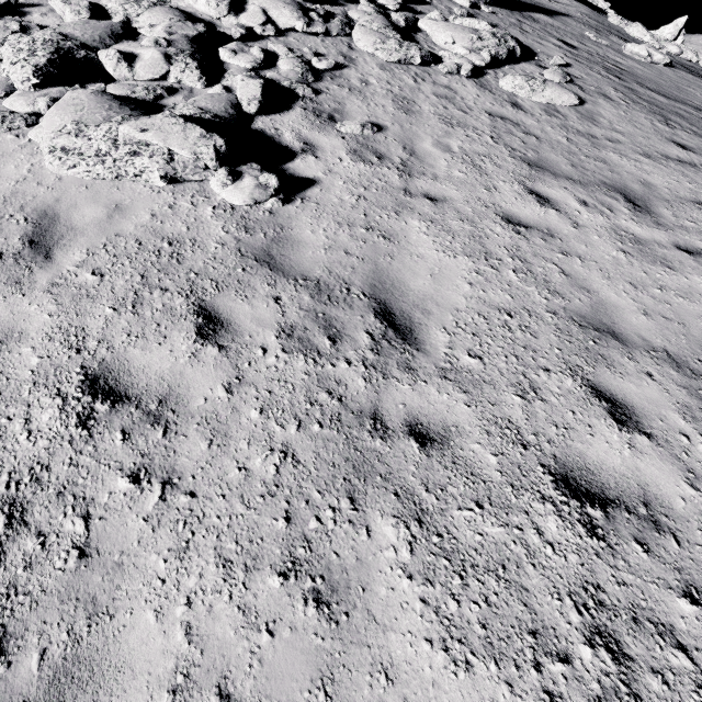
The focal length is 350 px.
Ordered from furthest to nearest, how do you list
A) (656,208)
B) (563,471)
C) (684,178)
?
(684,178) → (656,208) → (563,471)

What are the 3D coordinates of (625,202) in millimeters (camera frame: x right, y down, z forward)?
(5009, -2709, 6398)

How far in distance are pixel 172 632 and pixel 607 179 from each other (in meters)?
9.26

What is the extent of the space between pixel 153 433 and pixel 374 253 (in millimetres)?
3271

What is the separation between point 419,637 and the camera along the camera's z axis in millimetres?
2254

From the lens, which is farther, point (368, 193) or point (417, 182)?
point (417, 182)

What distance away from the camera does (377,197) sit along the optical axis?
5.50 metres

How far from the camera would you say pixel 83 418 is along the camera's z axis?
2.88 m

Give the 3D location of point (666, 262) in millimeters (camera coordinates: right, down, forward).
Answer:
(4759, -1332, 5297)

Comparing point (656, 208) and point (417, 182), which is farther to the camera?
point (656, 208)

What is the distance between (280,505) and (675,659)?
2.79 meters

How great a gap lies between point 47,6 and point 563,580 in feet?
45.4

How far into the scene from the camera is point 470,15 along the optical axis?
493 inches

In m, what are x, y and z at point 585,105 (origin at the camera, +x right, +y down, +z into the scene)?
(6.19, -6.48, 9.28)

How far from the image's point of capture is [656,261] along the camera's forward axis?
5.30 meters

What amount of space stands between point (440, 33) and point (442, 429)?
466 inches

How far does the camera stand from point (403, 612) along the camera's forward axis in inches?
91.7

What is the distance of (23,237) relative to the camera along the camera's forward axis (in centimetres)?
402

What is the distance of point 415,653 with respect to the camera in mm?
2207

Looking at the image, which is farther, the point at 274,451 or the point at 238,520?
the point at 274,451

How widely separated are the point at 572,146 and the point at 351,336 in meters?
7.55

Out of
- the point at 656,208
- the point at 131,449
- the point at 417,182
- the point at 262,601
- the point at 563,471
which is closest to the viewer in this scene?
the point at 262,601

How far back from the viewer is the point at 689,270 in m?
5.21
